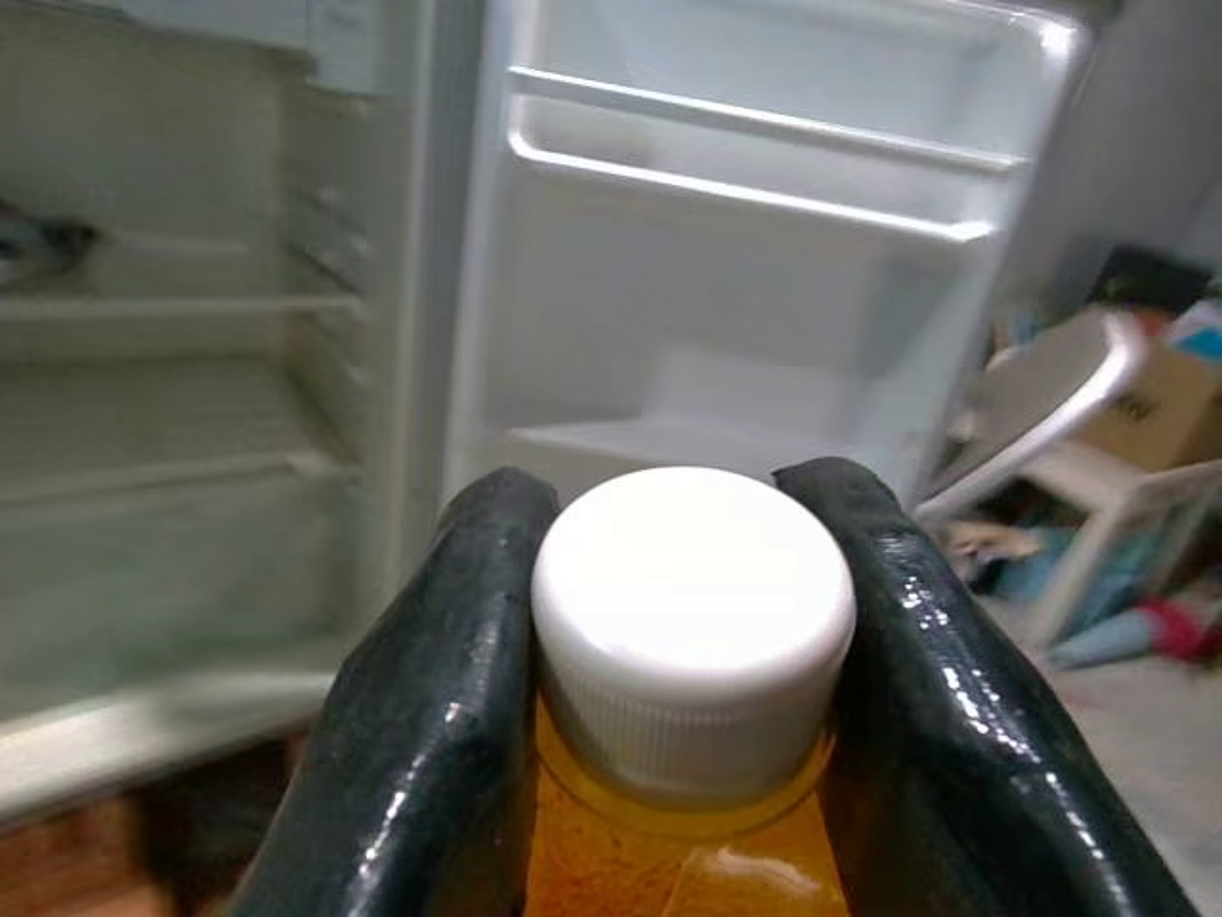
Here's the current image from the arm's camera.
the white cap at (694, 593) grip opening (centimetres): 2.6
the white cap at (694, 593) depth (centimetres): 6.4
